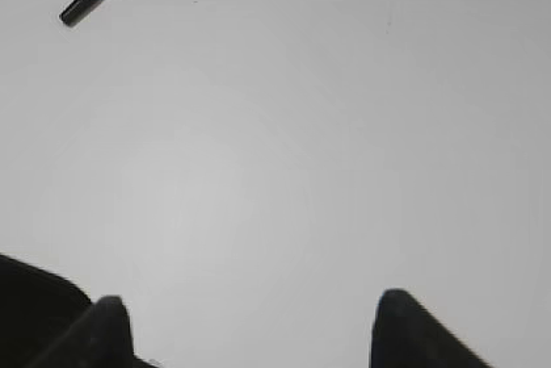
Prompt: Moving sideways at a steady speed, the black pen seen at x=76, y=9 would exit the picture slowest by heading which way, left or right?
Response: right

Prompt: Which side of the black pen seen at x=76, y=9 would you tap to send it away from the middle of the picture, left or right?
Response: right

